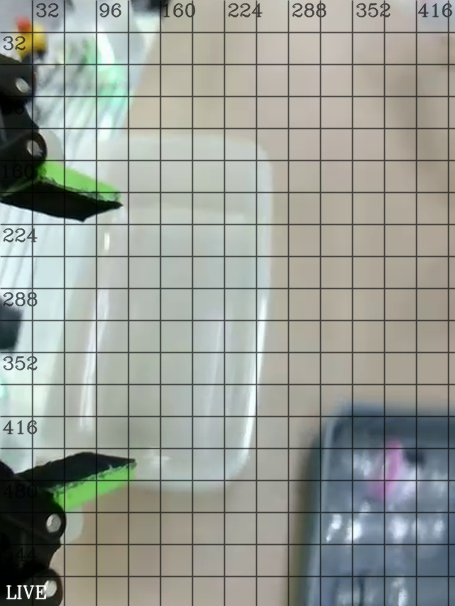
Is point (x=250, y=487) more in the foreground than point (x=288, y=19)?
yes
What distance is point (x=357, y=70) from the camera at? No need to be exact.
604 millimeters
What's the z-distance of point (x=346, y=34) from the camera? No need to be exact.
641 millimeters
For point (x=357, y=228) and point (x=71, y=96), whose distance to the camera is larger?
point (x=71, y=96)
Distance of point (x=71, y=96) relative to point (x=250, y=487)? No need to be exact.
778 millimeters
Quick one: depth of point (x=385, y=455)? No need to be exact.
382 millimeters
